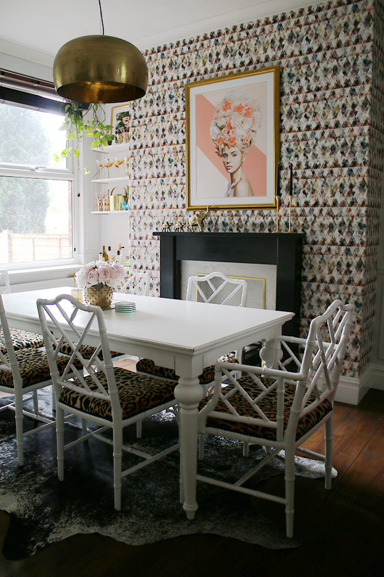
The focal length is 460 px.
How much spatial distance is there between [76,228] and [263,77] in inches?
109

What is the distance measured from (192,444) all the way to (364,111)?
8.30 ft

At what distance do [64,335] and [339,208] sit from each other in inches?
86.3

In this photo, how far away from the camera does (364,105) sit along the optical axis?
3.15 m

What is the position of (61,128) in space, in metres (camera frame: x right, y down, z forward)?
(-1.09, -1.33, 3.84)

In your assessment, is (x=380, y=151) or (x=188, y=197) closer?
(x=380, y=151)

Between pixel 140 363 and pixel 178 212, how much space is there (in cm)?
186

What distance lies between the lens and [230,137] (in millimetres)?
3812

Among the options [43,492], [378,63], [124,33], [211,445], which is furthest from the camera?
[124,33]

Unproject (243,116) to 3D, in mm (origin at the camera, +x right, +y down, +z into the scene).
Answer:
(416, -1393, 3730)

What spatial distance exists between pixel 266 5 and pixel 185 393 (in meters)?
3.00

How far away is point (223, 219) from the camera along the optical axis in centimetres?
396

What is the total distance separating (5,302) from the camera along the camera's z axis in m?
2.90

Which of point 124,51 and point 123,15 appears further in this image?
point 123,15

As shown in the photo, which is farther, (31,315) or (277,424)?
(31,315)

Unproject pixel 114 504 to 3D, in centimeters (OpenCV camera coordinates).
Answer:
(-34, 95, 203)

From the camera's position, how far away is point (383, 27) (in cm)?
325

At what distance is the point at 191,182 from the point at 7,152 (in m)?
1.92

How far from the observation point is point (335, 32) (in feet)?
10.6

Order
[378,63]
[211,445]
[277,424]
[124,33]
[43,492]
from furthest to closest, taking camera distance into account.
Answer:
[124,33] → [378,63] → [211,445] → [43,492] → [277,424]

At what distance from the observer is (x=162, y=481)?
87.8 inches

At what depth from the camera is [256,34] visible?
358cm

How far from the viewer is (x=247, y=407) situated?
1967mm
